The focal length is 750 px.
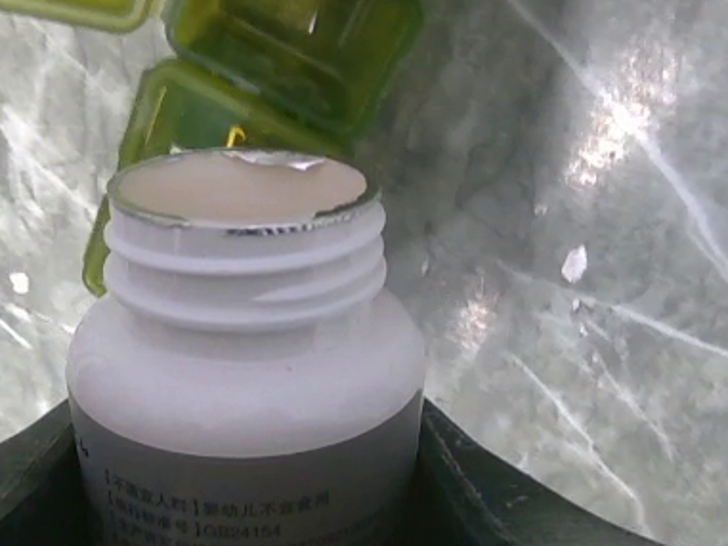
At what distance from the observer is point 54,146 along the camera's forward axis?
0.564 ft

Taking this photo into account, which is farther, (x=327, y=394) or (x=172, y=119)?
(x=172, y=119)

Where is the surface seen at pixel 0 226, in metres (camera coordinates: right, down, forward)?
(-0.095, -0.012, 0.187)

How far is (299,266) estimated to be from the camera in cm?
8.4

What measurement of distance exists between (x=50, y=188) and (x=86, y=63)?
0.04 m

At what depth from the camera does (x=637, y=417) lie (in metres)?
0.18

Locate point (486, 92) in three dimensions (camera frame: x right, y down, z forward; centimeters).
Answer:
(2.3, -3.5, 14.9)

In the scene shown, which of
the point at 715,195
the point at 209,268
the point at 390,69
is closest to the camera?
the point at 209,268

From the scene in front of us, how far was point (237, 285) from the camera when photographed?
84mm

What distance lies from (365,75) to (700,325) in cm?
9.2

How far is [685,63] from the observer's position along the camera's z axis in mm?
141

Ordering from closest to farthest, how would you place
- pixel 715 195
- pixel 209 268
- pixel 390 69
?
pixel 209 268 → pixel 390 69 → pixel 715 195

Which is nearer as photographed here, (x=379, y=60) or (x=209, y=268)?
(x=209, y=268)

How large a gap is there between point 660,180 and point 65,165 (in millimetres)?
131

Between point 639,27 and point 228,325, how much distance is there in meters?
0.10

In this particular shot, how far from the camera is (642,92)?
0.474 feet

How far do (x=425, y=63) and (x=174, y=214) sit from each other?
2.97 inches

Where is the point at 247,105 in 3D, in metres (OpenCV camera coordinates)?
(-0.021, -0.030, 0.134)

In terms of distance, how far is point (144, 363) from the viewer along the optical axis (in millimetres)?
87

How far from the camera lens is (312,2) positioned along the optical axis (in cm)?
13.9

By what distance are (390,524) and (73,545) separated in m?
0.04

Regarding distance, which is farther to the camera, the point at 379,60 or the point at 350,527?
the point at 379,60

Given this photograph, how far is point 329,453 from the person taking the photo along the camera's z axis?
8.9 cm
